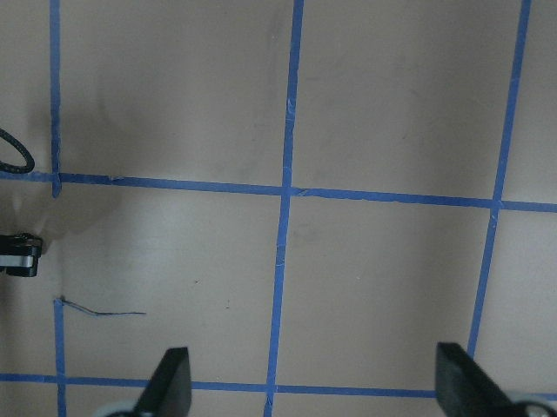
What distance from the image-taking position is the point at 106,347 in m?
0.467

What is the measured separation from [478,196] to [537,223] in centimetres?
7.9

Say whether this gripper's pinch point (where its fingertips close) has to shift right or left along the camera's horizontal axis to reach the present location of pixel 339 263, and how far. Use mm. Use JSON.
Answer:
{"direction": "right", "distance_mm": 56}

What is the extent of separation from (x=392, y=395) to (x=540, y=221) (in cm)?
26.9

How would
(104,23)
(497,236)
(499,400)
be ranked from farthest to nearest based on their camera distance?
(497,236) → (104,23) → (499,400)

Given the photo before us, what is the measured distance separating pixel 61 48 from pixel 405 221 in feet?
1.329

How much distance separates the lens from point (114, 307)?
0.459m

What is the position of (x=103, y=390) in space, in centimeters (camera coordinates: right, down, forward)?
(-20.9, 21.5, 47.6)

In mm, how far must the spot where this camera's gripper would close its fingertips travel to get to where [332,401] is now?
378

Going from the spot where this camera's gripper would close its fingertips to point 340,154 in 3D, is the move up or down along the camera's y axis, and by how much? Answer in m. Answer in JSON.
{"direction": "up", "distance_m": 0.117}

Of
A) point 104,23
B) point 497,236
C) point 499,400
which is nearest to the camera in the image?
point 499,400

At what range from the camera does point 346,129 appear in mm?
433

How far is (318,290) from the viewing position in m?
0.465

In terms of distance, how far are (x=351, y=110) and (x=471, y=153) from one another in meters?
0.142

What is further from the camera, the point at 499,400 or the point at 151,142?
the point at 151,142

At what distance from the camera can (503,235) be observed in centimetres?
46.2

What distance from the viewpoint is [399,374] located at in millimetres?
488

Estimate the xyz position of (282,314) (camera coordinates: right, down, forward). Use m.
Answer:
(0.002, 0.123, 0.468)

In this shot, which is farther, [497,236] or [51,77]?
[497,236]

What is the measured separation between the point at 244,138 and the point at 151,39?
135 millimetres

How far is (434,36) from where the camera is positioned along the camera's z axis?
420 mm

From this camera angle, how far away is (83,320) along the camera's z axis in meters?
0.460

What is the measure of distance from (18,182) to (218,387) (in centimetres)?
32.0

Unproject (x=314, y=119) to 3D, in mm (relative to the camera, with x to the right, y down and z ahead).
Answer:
(36, -95, 430)

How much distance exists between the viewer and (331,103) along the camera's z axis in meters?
0.428

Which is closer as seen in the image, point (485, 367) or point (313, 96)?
point (313, 96)

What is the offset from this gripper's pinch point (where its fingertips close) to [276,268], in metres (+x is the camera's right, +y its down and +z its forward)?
(-0.016, 0.010, 0.298)
